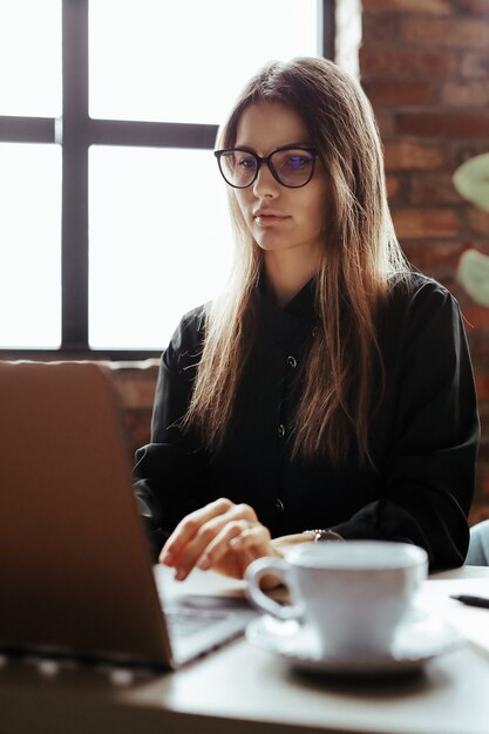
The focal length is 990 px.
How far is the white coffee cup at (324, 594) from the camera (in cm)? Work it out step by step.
Edge pixels: (244, 578), (426, 578)
True span ≈ 12.2 cm
Span in pixels = 426 - 244 = 182 px
Distance from the camera = focal length × true span / span in pixels = 990 × 12.2 / 182 = 66.4 cm
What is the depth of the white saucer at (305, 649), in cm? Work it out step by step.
Edge pixels: (252, 645), (461, 638)
True span ≈ 14.5 cm
Span in pixels = √((461 - 252)² + (645 - 638)²) = 209 px
Distance from the camera = focal length × true span / span in pixels = 990 × 14.5 / 209 = 68.7 cm
